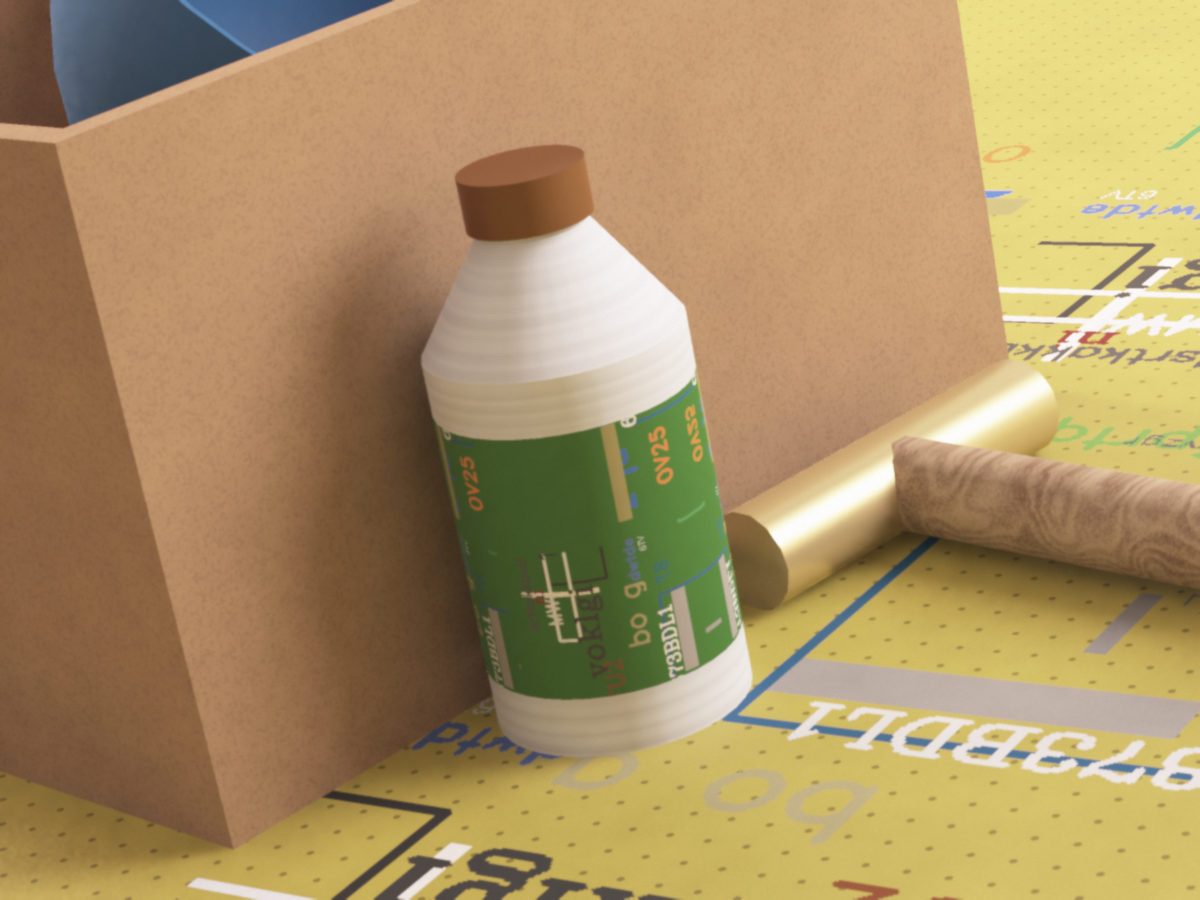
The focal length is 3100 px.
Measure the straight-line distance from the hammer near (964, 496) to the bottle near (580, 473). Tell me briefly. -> About 127 millimetres apart.
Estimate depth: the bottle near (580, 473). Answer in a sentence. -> The camera is 697 millimetres from the bottle near (580, 473).
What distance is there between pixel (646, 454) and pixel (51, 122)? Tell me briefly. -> 485 millimetres
